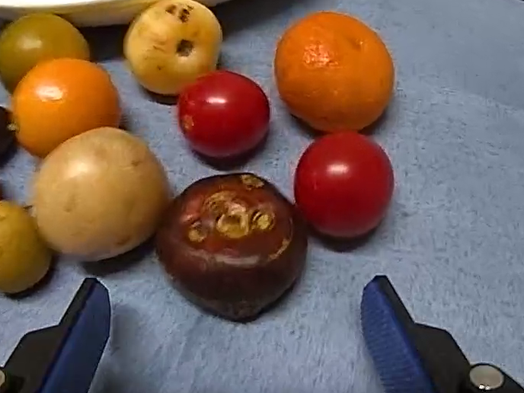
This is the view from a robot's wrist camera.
How far away from the viewer does the dark red fruit at (343, 175) sit? Give it in centimetres. 12.5 centimetres.
Does the dark red fruit at (343, 175) measure wider than 7 centimetres across? (Y/N) N.
How much distance lies between the pale round fruit at (102, 193) and the dark red fruit at (343, 175), point to point? Give it in centimetres. 6.5 centimetres.
